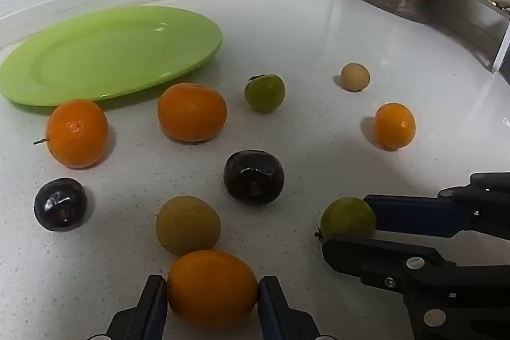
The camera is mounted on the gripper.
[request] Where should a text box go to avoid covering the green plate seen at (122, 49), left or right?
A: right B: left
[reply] A: right
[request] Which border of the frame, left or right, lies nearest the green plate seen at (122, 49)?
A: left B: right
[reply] A: left
